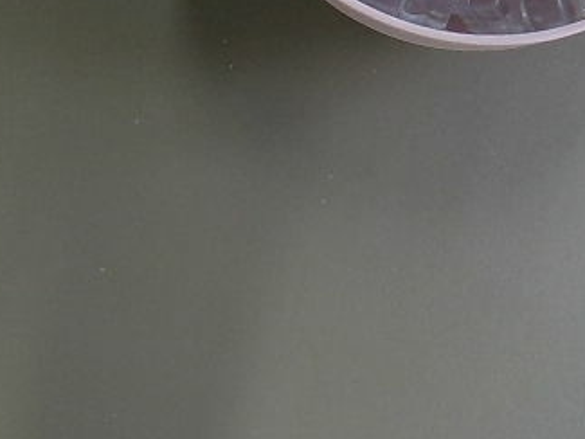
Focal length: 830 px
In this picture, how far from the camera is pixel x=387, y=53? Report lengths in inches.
14.8 inches

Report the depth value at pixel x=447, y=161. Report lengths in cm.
37.1 centimeters

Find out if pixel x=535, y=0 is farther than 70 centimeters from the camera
no

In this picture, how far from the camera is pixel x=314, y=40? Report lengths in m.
0.377 meters

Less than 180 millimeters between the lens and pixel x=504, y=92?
no

